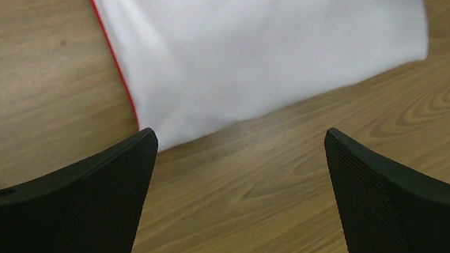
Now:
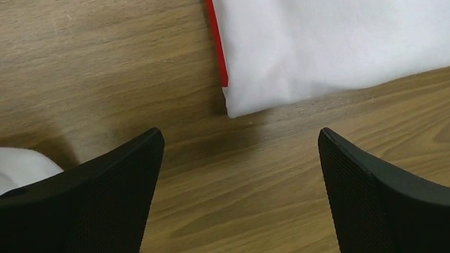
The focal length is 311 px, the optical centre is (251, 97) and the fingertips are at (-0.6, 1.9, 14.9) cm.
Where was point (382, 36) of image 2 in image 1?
[261, 77]
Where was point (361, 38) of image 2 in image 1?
[244, 80]
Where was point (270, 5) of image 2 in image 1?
[167, 65]
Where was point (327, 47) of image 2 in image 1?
[218, 91]
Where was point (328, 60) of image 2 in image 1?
[220, 101]
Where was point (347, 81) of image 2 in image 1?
[238, 114]
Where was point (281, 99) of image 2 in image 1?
[186, 136]
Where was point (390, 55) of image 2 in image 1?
[270, 90]
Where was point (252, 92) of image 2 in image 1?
[162, 134]
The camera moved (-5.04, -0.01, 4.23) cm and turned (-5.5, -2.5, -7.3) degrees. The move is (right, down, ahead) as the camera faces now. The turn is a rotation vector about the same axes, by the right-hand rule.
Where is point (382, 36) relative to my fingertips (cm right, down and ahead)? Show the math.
Same point in image 1: (261, 77)
Lens distortion: small
Without the rotation = (261, 77) rotated by (5.5, 2.5, 7.3) degrees = (279, 49)
Disparity in x = 279 - 382 = -103 px
Pixels from centre = 279 - 251 = 28 px
Depth = (focal length * move right - pixels from centre * move ahead) / disparity = (311 * (-5.04) - 28 * 4.23) / (-103) = (-1567.44 - 118.44) / (-103) = -1685.88 / (-103) = 16.4 cm
Right of the camera = (x - centre x) * depth / focal length = (382 - 251) * 16.4 / 311 = 6.9 cm
Down from the camera = (y - centre y) * depth / focal length = (36 - 97) * 16.4 / 311 = -3.2 cm
Offset = (right, down, depth) - fingertips = (6.9, -3.2, 16.4) - (-0.6, 1.9, 14.9) = (7.5, -5.1, 1.5) cm
Between the fingers? no
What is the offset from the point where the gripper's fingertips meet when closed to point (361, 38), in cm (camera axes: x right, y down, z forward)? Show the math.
Same point in image 1: (244, 80)
Lens distortion: small
Without the rotation = (244, 80) rotated by (5.5, 2.5, 7.3) degrees = (262, 50)
Disparity in x = 262 - 361 = -99 px
Pixels from centre = 262 - 251 = 11 px
Depth = (focal length * move right - pixels from centre * move ahead) / disparity = (311 * (-5.04) - 11 * 4.23) / (-99) = (-1567.44 - 46.53) / (-99) = -1613.97 / (-99) = 16.3 cm
Right of the camera = (x - centre x) * depth / focal length = (361 - 251) * 16.3 / 311 = 5.8 cm
Down from the camera = (y - centre y) * depth / focal length = (38 - 97) * 16.3 / 311 = -3.1 cm
Offset = (right, down, depth) - fingertips = (5.8, -3.1, 16.3) - (-0.6, 1.9, 14.9) = (6.4, -5.0, 1.4) cm
Between the fingers? no
